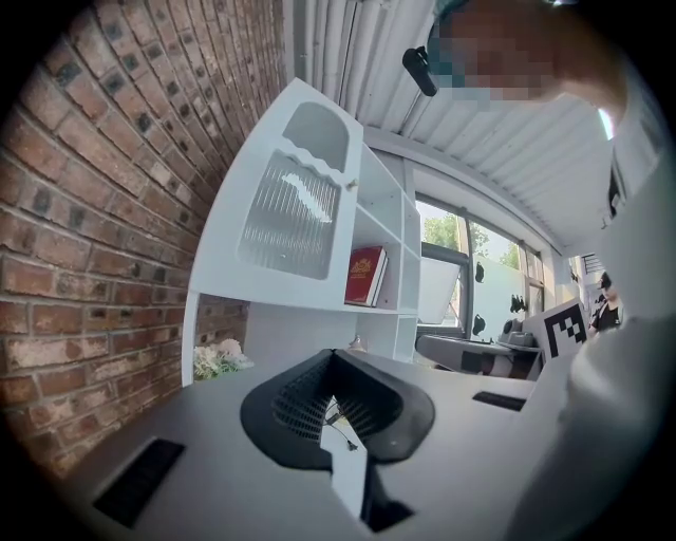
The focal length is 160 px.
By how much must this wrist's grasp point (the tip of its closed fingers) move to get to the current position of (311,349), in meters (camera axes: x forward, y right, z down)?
(0.864, -0.179, 0.468)

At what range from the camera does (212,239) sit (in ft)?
0.686

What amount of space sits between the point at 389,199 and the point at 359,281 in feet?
1.666

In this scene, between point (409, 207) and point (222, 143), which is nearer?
point (222, 143)

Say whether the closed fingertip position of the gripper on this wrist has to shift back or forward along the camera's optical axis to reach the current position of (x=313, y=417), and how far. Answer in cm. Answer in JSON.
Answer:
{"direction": "back", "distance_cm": 3.3}

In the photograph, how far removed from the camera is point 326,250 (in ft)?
1.180

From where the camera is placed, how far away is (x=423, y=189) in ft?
5.323

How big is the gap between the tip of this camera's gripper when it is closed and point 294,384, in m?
0.054

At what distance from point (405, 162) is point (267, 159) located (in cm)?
161.9

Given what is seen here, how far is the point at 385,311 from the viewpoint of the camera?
1.923 ft

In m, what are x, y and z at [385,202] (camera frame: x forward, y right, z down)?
(0.839, 0.269, -0.379)

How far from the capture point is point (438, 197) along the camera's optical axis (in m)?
1.672

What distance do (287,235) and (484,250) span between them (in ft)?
8.359

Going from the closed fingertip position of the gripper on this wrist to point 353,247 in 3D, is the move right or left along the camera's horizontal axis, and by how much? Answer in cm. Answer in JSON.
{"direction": "right", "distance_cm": 7.6}

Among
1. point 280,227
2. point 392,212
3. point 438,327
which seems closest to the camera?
point 280,227

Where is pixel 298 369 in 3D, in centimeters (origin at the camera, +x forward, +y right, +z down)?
(7.5, -2.0, 5.3)

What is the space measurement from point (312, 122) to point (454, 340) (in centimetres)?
56.9

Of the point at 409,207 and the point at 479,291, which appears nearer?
the point at 409,207

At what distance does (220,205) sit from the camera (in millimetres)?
215

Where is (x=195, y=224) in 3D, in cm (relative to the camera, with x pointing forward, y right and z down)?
(41.5, -46.5, -14.9)

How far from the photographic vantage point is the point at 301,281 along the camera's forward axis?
31.1cm

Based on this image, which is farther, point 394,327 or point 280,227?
point 394,327

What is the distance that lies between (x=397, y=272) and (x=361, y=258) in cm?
17.7

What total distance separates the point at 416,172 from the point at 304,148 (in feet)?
5.162

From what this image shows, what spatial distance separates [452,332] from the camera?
4.783 ft

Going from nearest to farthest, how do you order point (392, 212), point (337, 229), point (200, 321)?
point (337, 229) < point (200, 321) < point (392, 212)

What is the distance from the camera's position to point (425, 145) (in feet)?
4.303
